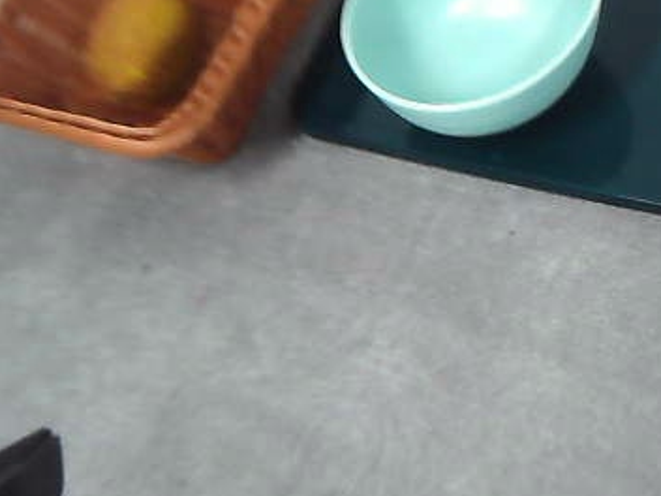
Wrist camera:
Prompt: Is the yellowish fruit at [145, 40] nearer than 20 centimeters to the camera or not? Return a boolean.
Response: False

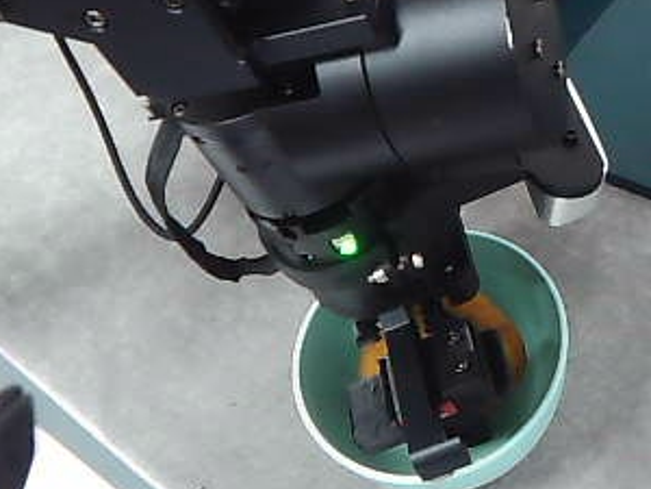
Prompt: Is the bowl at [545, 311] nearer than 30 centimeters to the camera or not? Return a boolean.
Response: False

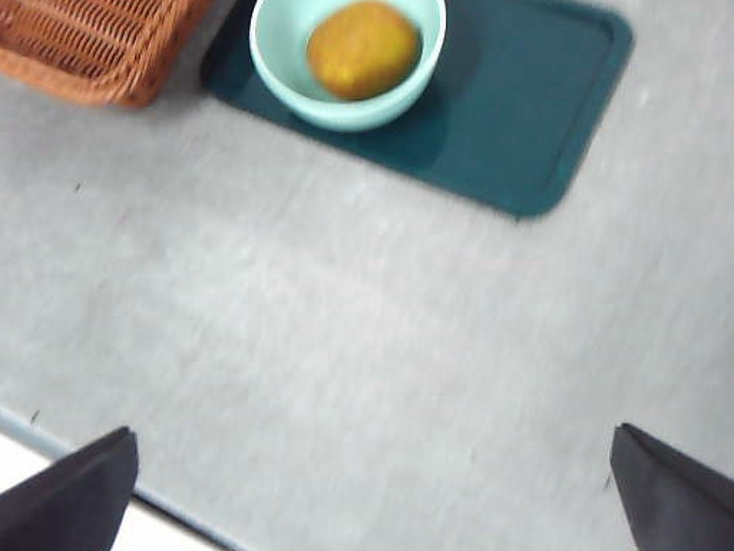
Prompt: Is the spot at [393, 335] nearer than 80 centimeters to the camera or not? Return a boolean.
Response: True

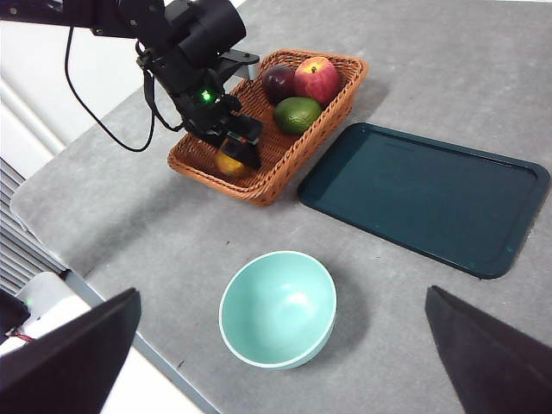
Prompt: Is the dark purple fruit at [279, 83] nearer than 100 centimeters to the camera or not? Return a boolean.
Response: True

